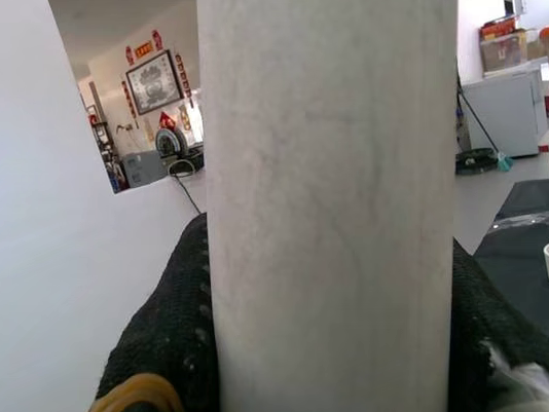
The distance from the camera to the leg at pixel x=324, y=193 is 5.4 cm.
The distance from the spot at pixel x=317, y=253 to the spot at pixel x=252, y=40 is 2.9 cm.
Seen from the camera, the spot at pixel x=317, y=253 lies at a depth of 5.4 cm.
Measured from the camera, the spot at pixel x=450, y=21 is 6.0 cm away.
In camera coordinates, the spot at pixel x=348, y=323 has a depth of 5.4 cm.
The z-distance from the camera to the spot at pixel x=332, y=330 is 5.4 cm.
distance from the leg at pixel x=324, y=193 to the spot at pixel x=450, y=21 is roughly 3.2 cm
